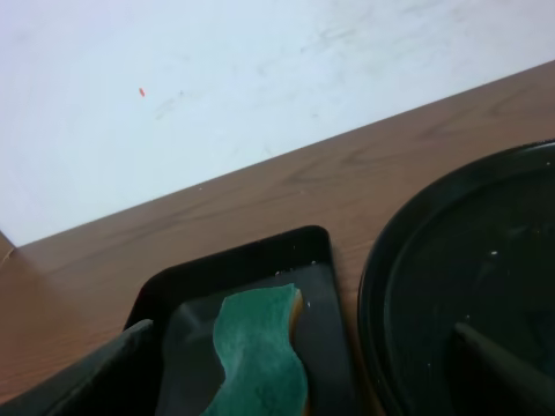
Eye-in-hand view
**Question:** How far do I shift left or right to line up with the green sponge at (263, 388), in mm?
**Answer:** 25 mm to the left.

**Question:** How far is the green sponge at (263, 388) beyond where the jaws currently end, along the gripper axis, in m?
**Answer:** About 0.094 m.

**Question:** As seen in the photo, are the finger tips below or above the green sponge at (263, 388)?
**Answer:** Above.

